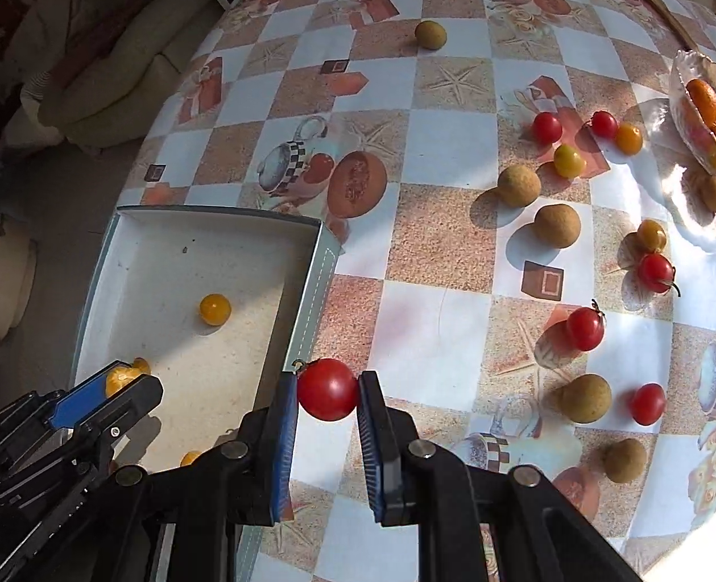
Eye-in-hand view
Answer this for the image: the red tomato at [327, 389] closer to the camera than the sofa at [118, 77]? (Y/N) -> Y
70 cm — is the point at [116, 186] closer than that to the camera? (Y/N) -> N
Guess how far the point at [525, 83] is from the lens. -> 21.0 cm
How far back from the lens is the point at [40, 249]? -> 140.9 cm
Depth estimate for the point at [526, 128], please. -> 20.3 cm
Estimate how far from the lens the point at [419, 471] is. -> 7.0 cm
